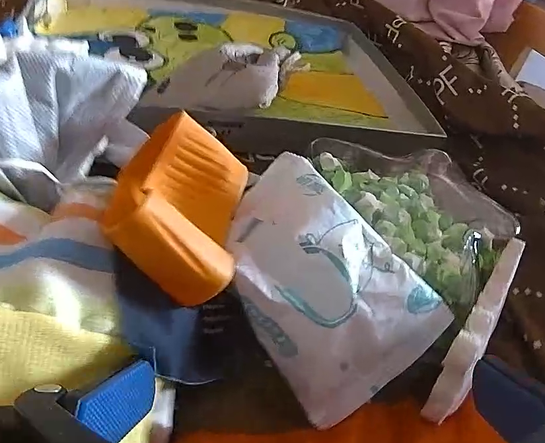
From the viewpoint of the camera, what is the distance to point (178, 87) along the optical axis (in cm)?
33.7

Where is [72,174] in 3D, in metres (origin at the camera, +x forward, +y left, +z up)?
(0.229, 0.098, 0.023)

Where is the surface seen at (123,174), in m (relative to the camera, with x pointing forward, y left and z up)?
(0.214, 0.067, 0.021)

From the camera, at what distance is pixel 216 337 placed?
0.197 m

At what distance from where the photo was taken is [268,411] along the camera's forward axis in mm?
207

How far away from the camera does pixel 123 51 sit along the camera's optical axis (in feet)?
1.411

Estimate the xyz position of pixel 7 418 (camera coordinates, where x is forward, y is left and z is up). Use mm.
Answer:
(83, 54, -38)

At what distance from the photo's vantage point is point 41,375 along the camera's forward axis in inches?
5.21

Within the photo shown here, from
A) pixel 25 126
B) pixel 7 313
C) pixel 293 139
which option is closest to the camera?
pixel 7 313

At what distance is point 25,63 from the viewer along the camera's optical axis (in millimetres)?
174

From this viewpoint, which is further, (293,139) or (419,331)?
(293,139)

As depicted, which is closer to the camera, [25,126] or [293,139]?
[25,126]

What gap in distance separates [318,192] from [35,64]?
0.129 meters

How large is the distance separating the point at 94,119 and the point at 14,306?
10.4cm

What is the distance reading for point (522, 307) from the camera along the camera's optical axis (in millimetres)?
298

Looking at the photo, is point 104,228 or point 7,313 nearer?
point 7,313

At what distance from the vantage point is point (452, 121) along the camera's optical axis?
0.435 meters

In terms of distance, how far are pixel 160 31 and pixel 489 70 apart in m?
0.364

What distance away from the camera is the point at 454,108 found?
0.432 meters

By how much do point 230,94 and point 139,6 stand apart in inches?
10.41

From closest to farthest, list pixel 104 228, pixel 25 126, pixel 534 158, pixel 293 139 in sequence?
1. pixel 104 228
2. pixel 25 126
3. pixel 293 139
4. pixel 534 158

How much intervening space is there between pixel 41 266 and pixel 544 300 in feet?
1.039

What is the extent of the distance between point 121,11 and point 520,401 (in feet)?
1.705
